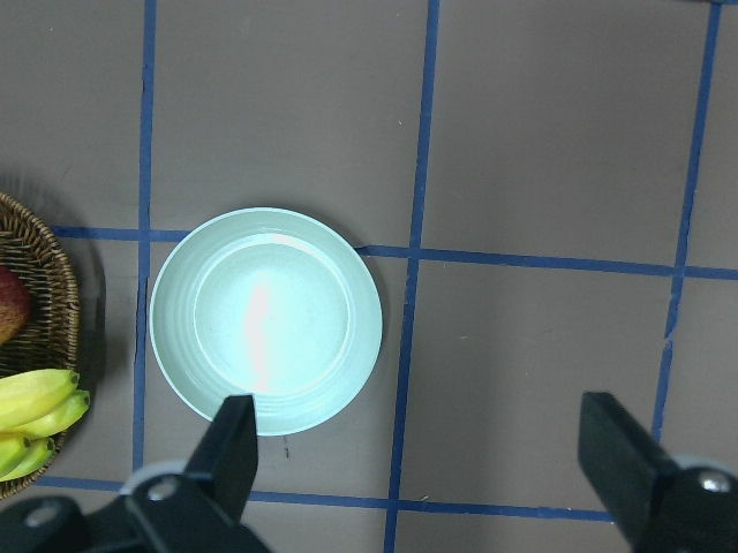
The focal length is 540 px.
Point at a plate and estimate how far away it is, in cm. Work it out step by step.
Location: (268, 310)
Endpoints: (155, 288), (377, 352)
Span in pixels = √((377 - 155)² + (352 - 288)²) = 231 px
Real span ≈ 19.9 cm
Distance = focal length · real span / span in pixels = 540 · 19.9 / 231 = 46.5 cm
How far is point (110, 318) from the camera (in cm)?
48.6
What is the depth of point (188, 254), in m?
0.461
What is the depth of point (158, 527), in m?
0.088
